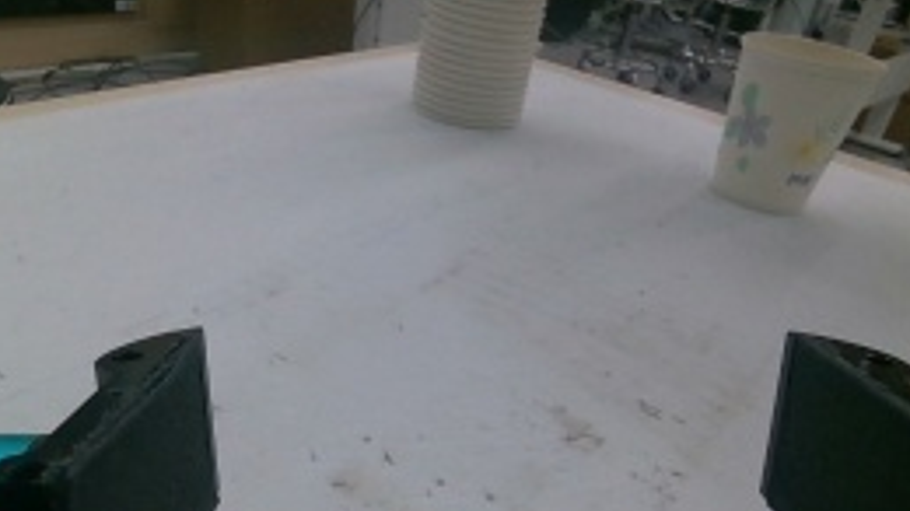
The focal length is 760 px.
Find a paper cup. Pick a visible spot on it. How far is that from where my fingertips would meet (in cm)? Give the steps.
Where the fingertips would meet: pixel (488, 417), depth ~ 11.4 cm
Paper cup: pixel (803, 82), depth ~ 37.6 cm
Ahead = object depth - fingertip depth = 37.6 - 11.4 = 26.2 cm
Right of the fingertips ~ 17.9 cm
Down from the fingertips ~ -14.9 cm
Total distance = sqrt(ahead**2 + right**2 + down**2) = sqrt(26.2**2 + 17.9**2 + (-14.9)**2) = 35.1 cm
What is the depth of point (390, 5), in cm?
232.7
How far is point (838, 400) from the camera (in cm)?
9.2
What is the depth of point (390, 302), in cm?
28.4
